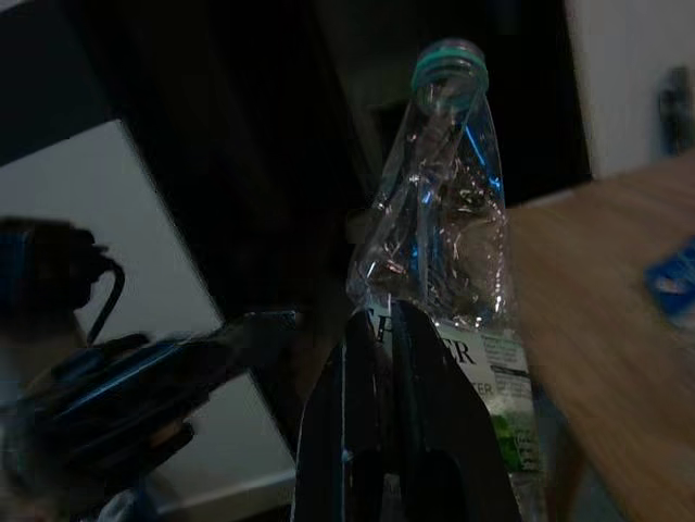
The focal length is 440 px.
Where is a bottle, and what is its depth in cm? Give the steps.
Pixel: (432, 250)
Opposite edges: (353, 299), (509, 278)
Size in pixels = √((509 − 353)² + (299 − 278)²) = 157 px
Real size ≈ 4.6 cm
Depth = focal length × real size ÷ size in pixels = 440 × 4.6 ÷ 157 = 12.9 cm
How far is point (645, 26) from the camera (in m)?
0.804
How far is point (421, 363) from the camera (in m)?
0.080
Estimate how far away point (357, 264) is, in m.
0.126
